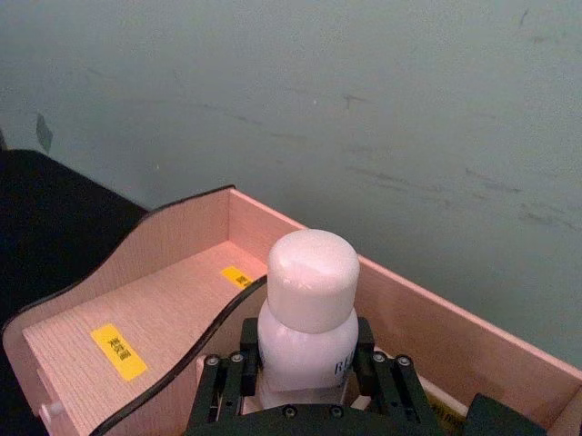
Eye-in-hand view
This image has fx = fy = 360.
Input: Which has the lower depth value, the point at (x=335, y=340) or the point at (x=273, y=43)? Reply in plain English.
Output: The point at (x=335, y=340), it seems.
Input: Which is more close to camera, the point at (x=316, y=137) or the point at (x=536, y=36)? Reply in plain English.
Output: The point at (x=536, y=36), it seems.
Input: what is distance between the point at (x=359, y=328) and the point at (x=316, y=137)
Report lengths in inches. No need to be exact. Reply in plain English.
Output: Close to 9 in.
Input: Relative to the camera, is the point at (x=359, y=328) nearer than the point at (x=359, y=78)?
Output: yes
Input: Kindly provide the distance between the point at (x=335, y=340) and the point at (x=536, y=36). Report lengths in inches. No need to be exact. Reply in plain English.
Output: 9 in or so.
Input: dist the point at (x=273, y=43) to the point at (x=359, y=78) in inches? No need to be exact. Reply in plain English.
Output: About 4 in.
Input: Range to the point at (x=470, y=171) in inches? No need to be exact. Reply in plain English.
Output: 11 in or so.
